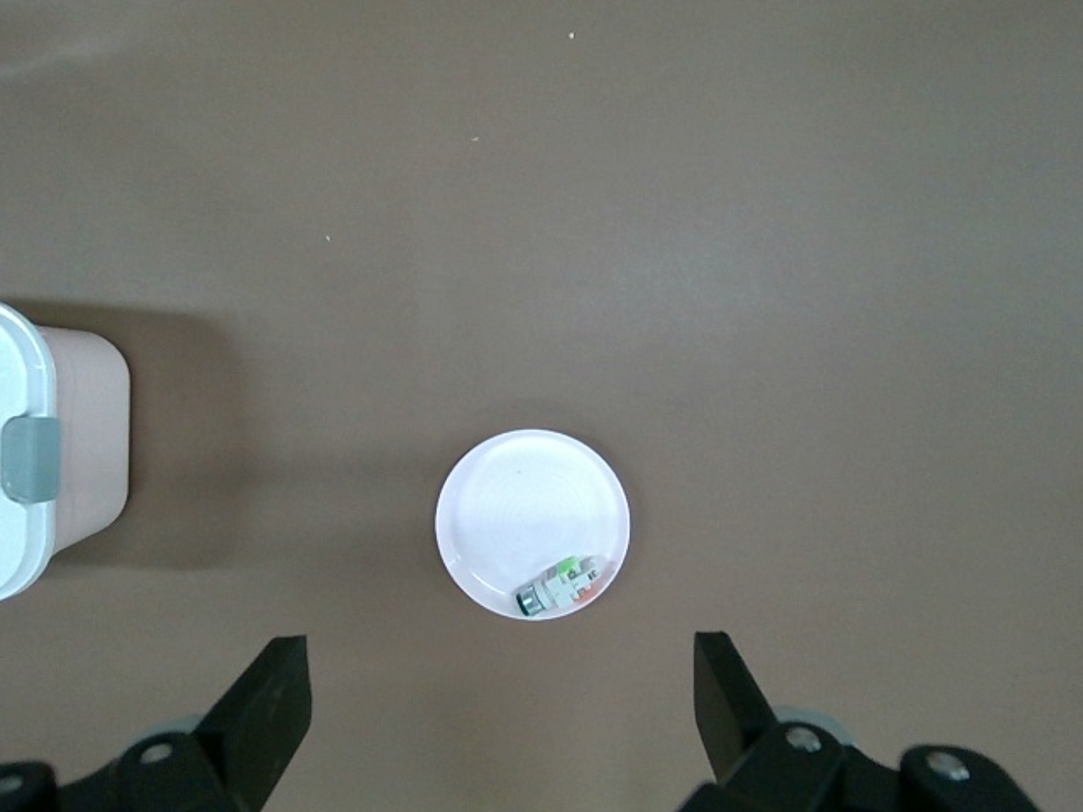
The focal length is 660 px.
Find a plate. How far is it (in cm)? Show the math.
Pixel: (532, 499)
Opposite edges: (435, 525), (628, 525)
Size in the image = 628 - 435 = 193 px
Physical size ≈ 18.4 cm
Depth = focal length · physical size / size in the image = 660 · 18.4 / 193 = 62.9 cm
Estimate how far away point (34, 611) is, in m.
0.659
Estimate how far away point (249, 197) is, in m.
0.622
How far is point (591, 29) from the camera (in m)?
0.601
